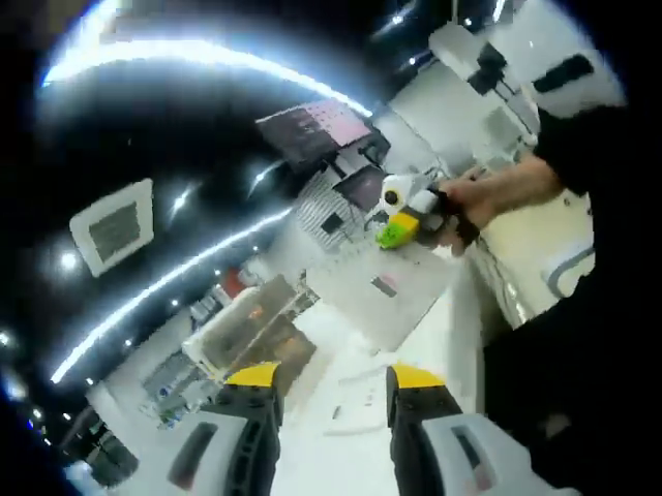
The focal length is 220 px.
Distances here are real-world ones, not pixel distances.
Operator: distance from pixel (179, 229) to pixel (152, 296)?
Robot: 1.70 m
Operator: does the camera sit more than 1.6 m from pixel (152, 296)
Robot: yes
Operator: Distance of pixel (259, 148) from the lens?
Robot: 2.85 m
